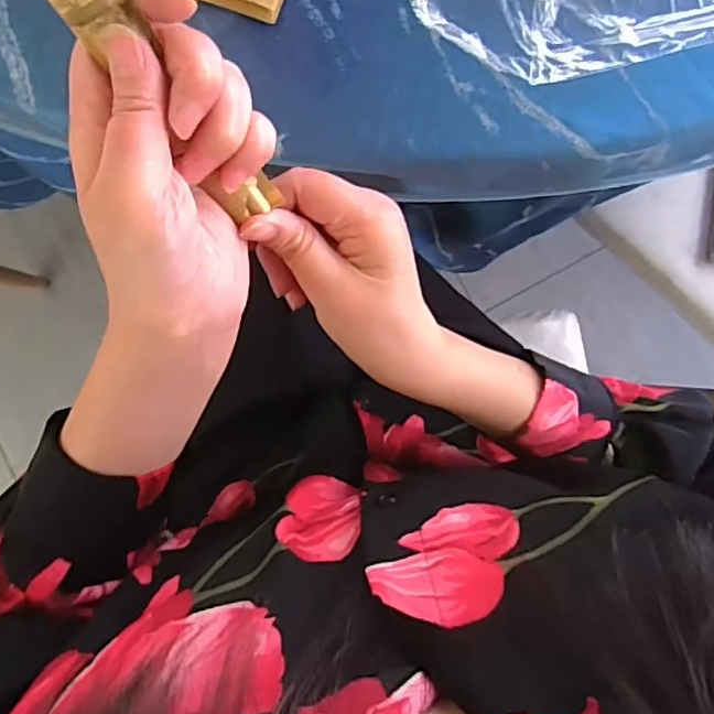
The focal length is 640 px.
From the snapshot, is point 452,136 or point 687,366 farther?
point 687,366

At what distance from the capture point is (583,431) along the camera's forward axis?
0.365 m

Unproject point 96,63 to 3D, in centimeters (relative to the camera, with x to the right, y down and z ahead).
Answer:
(-9.8, -11.1, 22.3)

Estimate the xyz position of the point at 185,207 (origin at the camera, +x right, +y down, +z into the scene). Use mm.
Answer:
(-65, -58, 235)

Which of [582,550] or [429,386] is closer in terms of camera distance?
[582,550]

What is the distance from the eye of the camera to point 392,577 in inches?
10.07

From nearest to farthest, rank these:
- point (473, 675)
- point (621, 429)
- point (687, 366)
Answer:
point (473, 675)
point (621, 429)
point (687, 366)

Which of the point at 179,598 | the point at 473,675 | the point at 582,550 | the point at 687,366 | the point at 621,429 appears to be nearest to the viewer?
the point at 473,675

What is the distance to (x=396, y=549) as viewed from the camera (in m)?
0.273

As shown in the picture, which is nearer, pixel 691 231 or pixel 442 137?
pixel 442 137

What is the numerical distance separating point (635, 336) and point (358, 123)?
85.6cm

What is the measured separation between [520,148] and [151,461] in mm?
262

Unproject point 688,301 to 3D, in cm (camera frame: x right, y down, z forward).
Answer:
(35.2, -6.6, 68.1)

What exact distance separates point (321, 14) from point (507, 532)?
0.946 ft

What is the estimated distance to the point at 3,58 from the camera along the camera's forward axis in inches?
13.29

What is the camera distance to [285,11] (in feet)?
1.120

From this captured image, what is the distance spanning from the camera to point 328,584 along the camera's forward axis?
27.9 centimetres

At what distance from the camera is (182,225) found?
235 millimetres

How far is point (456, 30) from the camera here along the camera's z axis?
1.107 feet

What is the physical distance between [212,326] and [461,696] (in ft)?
0.515

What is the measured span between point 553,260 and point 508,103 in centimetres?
74.9

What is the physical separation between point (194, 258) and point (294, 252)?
57 mm

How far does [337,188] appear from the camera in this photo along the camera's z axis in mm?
285
